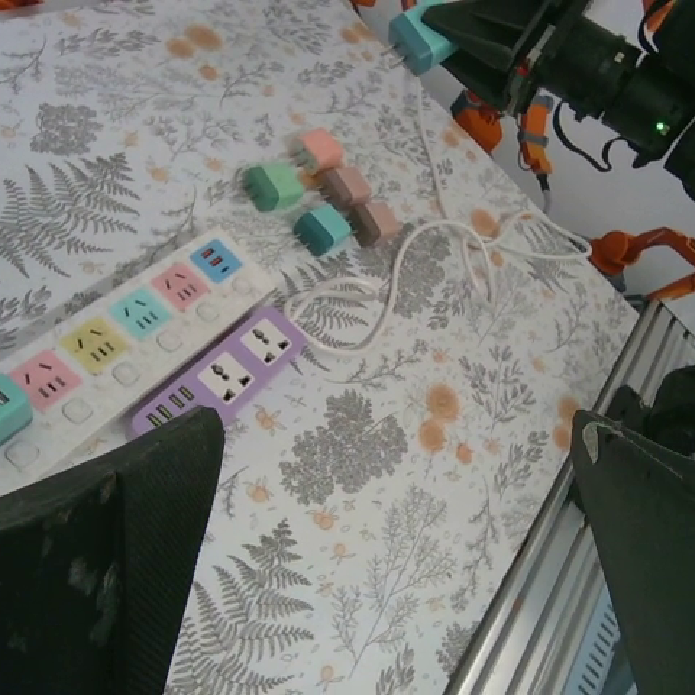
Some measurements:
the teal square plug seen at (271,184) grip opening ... 5.2 centimeters.
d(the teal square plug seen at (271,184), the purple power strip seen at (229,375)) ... 21.6 centimeters.
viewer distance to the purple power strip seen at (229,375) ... 45.0 centimeters.
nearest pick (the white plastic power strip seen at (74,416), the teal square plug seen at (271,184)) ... The white plastic power strip.
